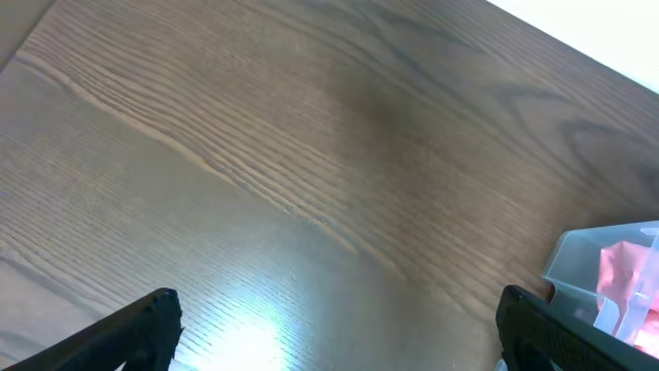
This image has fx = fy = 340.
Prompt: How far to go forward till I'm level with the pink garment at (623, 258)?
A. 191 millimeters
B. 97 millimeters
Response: A.

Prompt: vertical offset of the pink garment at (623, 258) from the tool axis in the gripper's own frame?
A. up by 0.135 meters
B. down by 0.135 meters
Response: B.

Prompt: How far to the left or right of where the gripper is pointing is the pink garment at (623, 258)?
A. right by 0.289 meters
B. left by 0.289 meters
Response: A.

